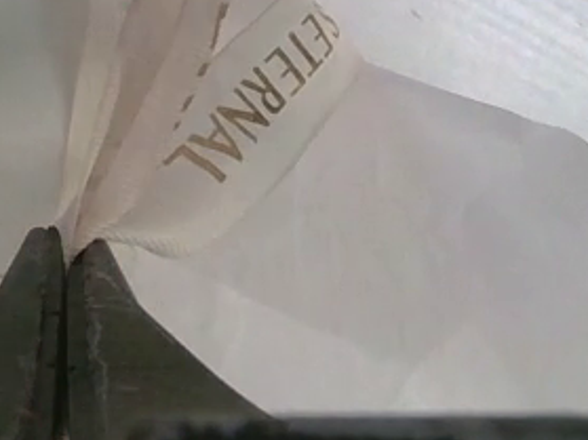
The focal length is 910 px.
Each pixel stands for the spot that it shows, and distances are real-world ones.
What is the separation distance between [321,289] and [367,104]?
5.3cm

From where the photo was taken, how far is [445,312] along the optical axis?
0.29m

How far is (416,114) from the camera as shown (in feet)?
0.89

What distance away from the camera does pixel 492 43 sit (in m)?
0.28

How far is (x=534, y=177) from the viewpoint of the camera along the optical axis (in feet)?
0.99

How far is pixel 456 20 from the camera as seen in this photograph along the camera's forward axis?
0.893 feet

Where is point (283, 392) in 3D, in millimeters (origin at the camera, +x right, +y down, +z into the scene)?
(-4, 48, 264)

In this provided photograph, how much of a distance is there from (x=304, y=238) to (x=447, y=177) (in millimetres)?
52

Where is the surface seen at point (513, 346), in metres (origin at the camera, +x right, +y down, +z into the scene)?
(0.065, 0.039, 0.311)

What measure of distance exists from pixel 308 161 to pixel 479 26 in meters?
0.07

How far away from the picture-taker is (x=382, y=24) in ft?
0.84

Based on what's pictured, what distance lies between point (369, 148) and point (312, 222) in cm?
2.7

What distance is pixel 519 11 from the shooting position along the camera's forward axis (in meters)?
0.28

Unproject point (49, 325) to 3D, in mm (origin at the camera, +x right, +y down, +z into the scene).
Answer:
(-27, 12, 100)

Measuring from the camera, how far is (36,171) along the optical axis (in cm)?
20.8

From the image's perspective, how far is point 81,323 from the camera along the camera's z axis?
0.10 metres

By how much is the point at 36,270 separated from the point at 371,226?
0.16m
